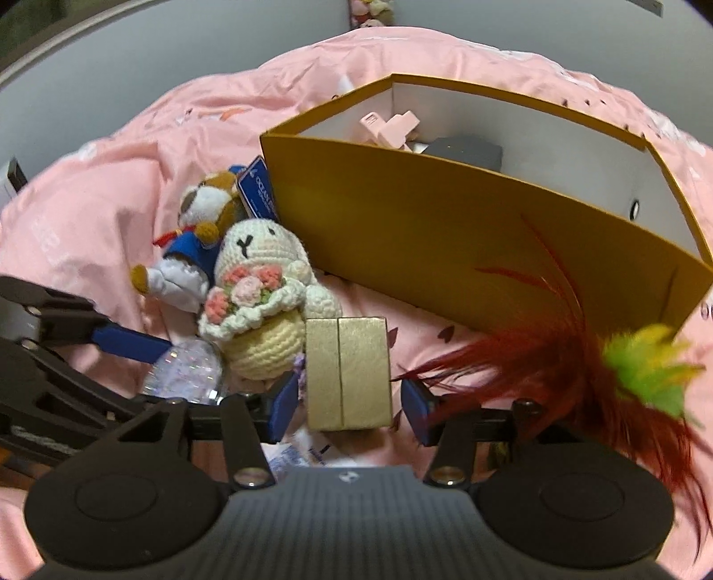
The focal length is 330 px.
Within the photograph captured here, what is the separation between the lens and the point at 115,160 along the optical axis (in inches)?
10.18

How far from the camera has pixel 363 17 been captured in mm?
1499

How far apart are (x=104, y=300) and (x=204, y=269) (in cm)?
7.8

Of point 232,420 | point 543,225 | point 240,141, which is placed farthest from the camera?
point 240,141

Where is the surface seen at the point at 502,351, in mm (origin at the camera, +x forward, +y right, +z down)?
(111, 55, 18)

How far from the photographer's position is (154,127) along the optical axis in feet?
1.381

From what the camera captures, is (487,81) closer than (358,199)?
No

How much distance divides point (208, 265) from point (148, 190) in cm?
11.0

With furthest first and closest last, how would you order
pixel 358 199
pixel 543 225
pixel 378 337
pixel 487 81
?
pixel 487 81 → pixel 358 199 → pixel 378 337 → pixel 543 225

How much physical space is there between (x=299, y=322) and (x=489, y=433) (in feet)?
0.416

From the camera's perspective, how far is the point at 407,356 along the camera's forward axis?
21.7cm

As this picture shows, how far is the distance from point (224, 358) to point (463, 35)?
2149 millimetres

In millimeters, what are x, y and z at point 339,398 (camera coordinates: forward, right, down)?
(165, -5, 50)

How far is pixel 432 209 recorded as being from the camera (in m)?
0.177

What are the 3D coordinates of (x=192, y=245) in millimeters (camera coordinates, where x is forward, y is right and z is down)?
(214, -110, -38)

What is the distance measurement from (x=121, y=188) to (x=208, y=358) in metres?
0.182

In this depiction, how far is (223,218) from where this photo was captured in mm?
221

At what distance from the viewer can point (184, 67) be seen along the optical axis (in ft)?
3.300

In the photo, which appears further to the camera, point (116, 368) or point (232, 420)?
point (116, 368)

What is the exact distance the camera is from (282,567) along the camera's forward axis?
35 millimetres

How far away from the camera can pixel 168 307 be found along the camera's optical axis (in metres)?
0.236

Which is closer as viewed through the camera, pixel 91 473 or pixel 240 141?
pixel 91 473

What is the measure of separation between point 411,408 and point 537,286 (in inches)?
4.32
